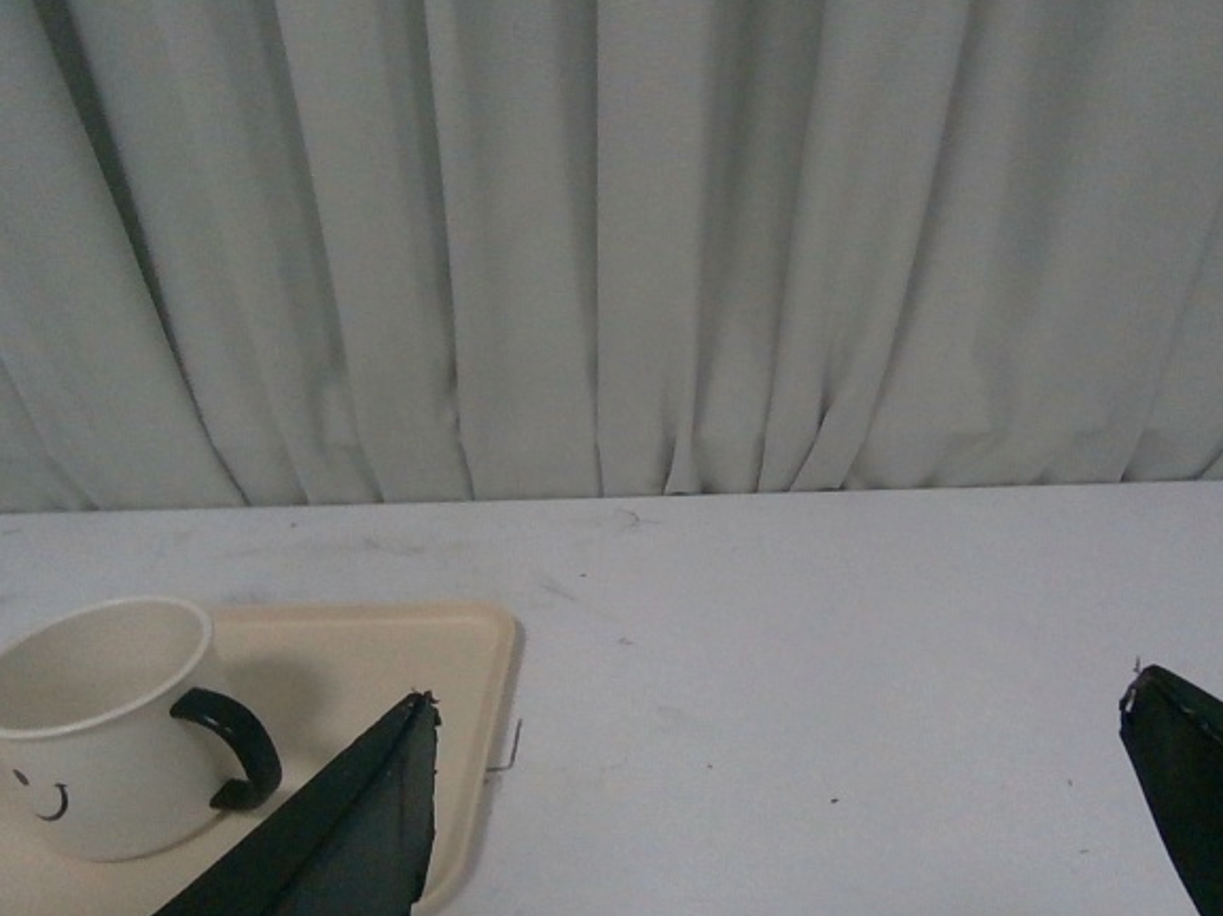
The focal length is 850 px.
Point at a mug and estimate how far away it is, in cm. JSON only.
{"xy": [107, 728], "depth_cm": 34.1}
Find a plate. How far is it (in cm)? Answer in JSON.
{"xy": [456, 692], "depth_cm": 48.0}
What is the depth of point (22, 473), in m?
0.634
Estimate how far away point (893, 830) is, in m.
0.401
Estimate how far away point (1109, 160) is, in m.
0.515
